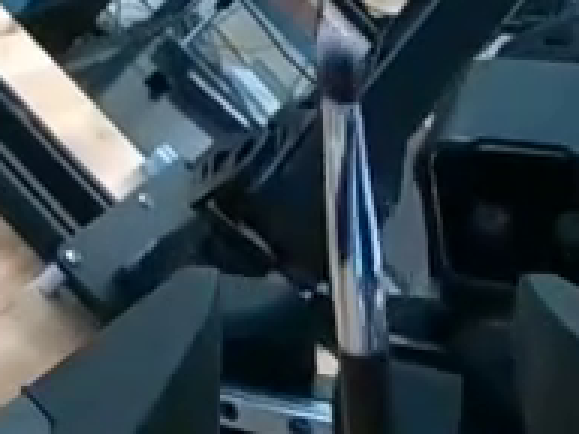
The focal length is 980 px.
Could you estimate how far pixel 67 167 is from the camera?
0.585 metres

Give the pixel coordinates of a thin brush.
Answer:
[348, 254]

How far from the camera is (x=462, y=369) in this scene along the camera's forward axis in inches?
8.90

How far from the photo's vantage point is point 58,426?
0.070 m

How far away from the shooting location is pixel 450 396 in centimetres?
20.7

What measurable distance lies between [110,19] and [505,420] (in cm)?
215.2

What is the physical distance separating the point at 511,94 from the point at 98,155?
0.468 meters

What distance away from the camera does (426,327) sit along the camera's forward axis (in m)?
0.233

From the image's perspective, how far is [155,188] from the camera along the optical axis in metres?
0.636

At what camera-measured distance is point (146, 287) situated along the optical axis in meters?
0.544

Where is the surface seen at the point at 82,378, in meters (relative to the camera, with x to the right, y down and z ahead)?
(-0.016, 0.013, 0.078)

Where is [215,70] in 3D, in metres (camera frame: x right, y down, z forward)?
(-0.184, -0.366, 2.418)

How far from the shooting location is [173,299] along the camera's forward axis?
0.316ft
